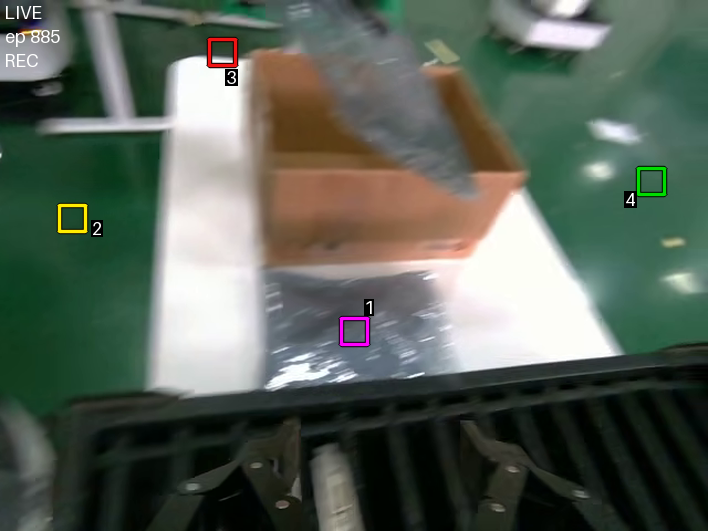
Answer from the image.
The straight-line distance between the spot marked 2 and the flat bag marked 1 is 4 feet.
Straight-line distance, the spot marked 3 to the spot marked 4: 8 feet.
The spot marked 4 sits 8 feet from the camera.
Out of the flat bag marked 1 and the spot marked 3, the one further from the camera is the spot marked 3.
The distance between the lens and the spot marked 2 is 4 feet.
